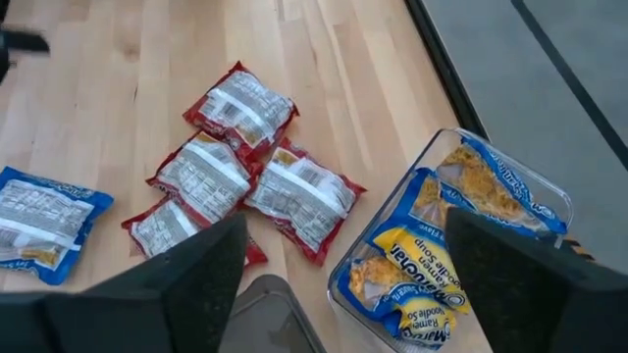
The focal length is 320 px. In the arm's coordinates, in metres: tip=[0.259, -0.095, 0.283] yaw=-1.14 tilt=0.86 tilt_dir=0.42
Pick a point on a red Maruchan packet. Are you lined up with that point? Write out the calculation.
Red Maruchan packet: at (304, 195)
Spot straight below the gripper: (318, 314)
Gap right in the image: about -0.018 m
Gap up in the image: about 0.126 m
Image right, in the arm's axes = (cos(yaw), sin(yaw)) = (cos(-1.14), sin(-1.14)) = (0.418, -0.909)
Image up, in the arm's axes = (-sin(yaw), cos(yaw)) = (0.909, 0.418)
Move = gap right * image right + gap up * image up = -0.018 * (0.418, -0.909) + 0.126 * (0.909, 0.418) = (0.107, 0.069) m
Target = tip + move = (0.259, -0.095) + (0.107, 0.069) = (0.366, -0.026) m
Distance to move = sqrt(0.107^2 + 0.069^2) = 0.127 m
Lined up (within 0.02 m)? 0.127 >= 0.02, so no
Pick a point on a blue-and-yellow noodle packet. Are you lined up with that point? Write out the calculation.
Blue-and-yellow noodle packet: at (378, 288)
Spot straight below the gripper: (318, 314)
Gap right in the image: about 0.057 m
Gap up in the image: about 0.017 m
Image right, in the arm's axes = (cos(yaw), sin(yaw)) = (cos(-1.14), sin(-1.14)) = (0.418, -0.909)
Image up, in the arm's axes = (-sin(yaw), cos(yaw)) = (0.909, 0.418)
Move = gap right * image right + gap up * image up = 0.057 * (0.418, -0.909) + 0.017 * (0.909, 0.418) = (0.039, -0.045) m
Target = tip + move = (0.259, -0.095) + (0.039, -0.045) = (0.298, -0.140) m
Distance to move = sqrt(0.039^2 + (-0.045)^2) = 0.060 m
Lined up (within 0.02 m)? 0.060 >= 0.02, so no
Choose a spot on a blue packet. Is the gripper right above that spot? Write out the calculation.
Blue packet: at (51, 209)
Spot straight below the gripper: (318, 314)
Gap right in the image: about -0.323 m
Gap up in the image: about 0.109 m
Image right, in the arm's axes = (cos(yaw), sin(yaw)) = (cos(-1.14), sin(-1.14)) = (0.418, -0.909)
Image up, in the arm's axes = (-sin(yaw), cos(yaw)) = (0.909, 0.418)
Move = gap right * image right + gap up * image up = -0.323 * (0.418, -0.909) + 0.109 * (0.909, 0.418) = (-0.036, 0.339) m
Target = tip + move = (0.259, -0.095) + (-0.036, 0.339) = (0.223, 0.244) m
Distance to move = sqrt((-0.036)^2 + 0.339^2) = 0.341 m
Lined up (within 0.02 m)? 0.341 >= 0.02, so no
